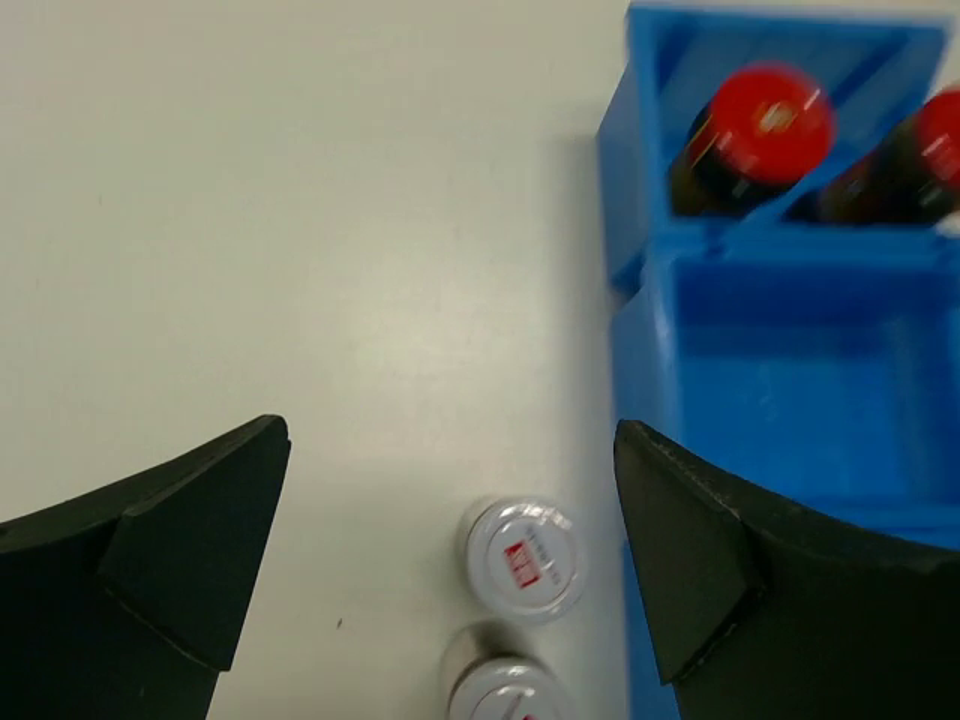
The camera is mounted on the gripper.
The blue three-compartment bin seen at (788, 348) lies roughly 0.366 meters from the fingertips.
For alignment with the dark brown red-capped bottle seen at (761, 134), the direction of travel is right.
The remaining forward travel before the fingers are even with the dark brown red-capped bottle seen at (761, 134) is 0.207 meters.
